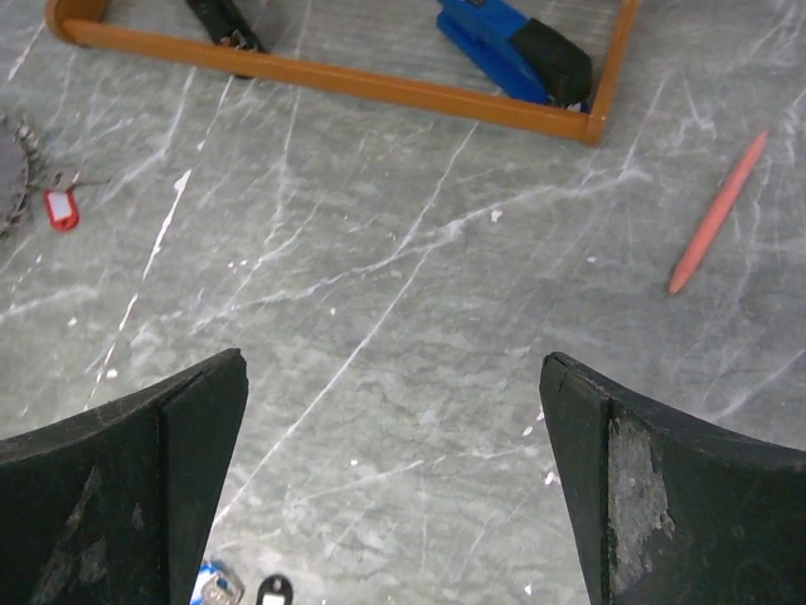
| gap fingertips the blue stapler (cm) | 28.7 |
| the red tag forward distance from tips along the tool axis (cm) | 25.2 |
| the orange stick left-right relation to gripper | right |
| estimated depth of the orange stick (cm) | 34.3 |
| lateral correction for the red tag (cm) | 30.4 left |
